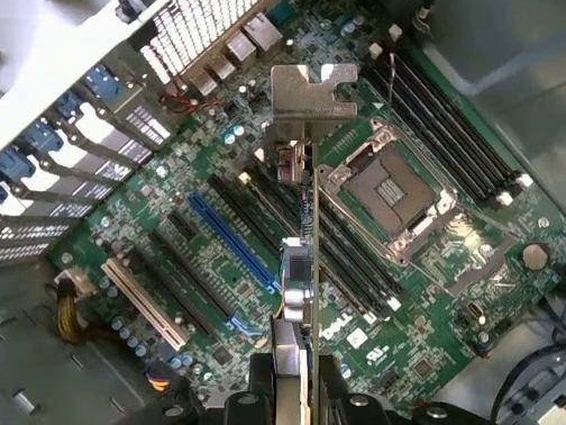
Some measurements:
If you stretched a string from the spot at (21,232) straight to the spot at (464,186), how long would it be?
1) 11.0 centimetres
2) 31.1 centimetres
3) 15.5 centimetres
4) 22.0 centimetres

2

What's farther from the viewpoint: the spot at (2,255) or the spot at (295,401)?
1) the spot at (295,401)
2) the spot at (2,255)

2

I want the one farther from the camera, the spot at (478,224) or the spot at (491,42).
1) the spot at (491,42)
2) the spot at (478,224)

2

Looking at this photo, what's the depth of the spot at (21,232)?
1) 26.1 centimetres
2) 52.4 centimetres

1

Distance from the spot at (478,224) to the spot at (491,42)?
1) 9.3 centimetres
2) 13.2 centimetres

2

